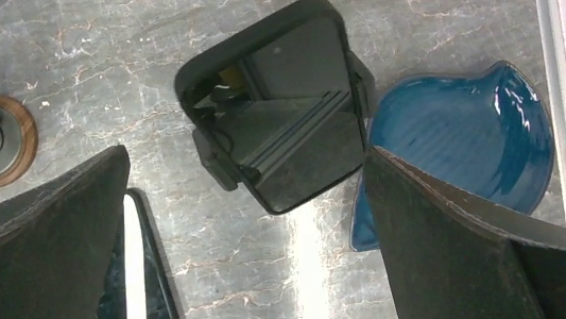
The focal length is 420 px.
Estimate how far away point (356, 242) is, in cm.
36.3
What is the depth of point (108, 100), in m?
0.42
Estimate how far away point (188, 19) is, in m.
0.42
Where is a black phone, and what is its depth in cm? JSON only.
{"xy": [159, 301], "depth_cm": 38.3}
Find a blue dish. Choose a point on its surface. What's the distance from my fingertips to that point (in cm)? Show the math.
Where the fingertips would meet: pixel (244, 156), depth ≈ 14.9 cm
Blue dish: pixel (464, 134), depth ≈ 36.8 cm
Forward = object depth - fingertip depth = 36.8 - 14.9 = 21.9 cm
Right of the fingertips ≈ 19.3 cm
Down from the fingertips ≈ 1.2 cm
Total distance = √(forward² + right² + down²) = √(21.9² + 19.3² + 1.2²) = 29.2 cm
